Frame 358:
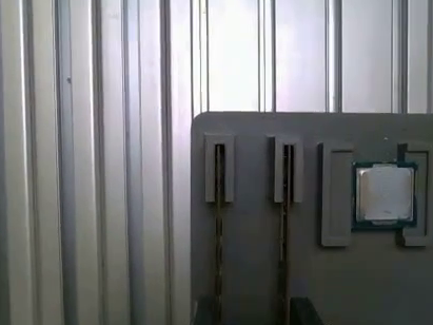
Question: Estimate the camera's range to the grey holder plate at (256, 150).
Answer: 0.234 metres

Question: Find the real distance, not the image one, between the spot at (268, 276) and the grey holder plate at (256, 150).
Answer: 0.072 metres

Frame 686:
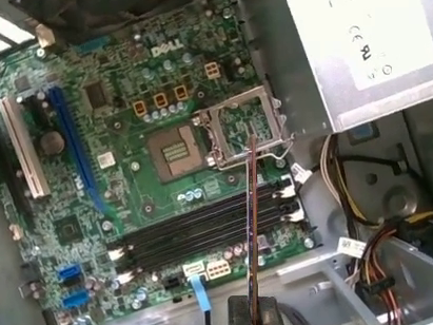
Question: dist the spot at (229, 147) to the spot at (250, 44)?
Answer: 0.089 metres

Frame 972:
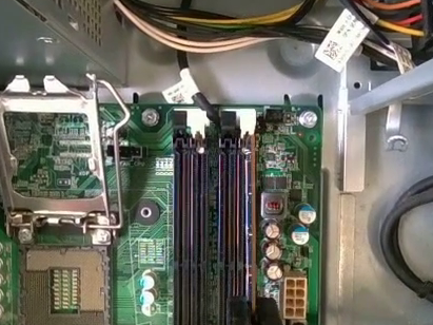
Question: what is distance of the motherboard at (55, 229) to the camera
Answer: 0.189 metres

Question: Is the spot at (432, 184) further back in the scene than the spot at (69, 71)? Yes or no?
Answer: Yes

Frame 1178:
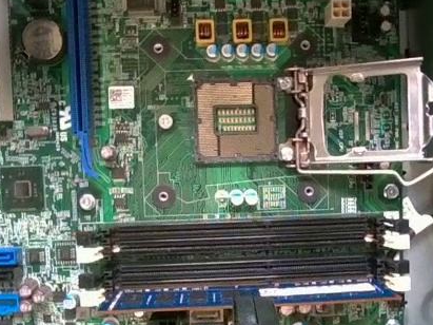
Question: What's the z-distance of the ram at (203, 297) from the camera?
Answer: 0.192 metres

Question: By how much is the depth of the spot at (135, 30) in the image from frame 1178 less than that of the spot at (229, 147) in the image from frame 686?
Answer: 0.130 metres

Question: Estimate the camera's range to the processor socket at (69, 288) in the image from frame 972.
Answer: 0.190 metres

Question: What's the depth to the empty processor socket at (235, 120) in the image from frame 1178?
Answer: 0.213 metres

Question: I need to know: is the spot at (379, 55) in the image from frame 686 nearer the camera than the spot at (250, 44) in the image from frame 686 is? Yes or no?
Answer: Yes

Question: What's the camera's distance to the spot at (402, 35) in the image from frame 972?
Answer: 0.174 metres

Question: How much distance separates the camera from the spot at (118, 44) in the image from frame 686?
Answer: 0.353 metres

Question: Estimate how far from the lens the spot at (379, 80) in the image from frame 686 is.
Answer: 0.205 metres

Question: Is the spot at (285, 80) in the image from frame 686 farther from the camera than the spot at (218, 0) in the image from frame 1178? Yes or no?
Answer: Yes

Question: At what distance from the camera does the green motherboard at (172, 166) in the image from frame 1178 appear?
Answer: 0.213 metres

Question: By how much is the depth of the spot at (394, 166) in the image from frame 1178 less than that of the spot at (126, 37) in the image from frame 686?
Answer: 0.140 metres

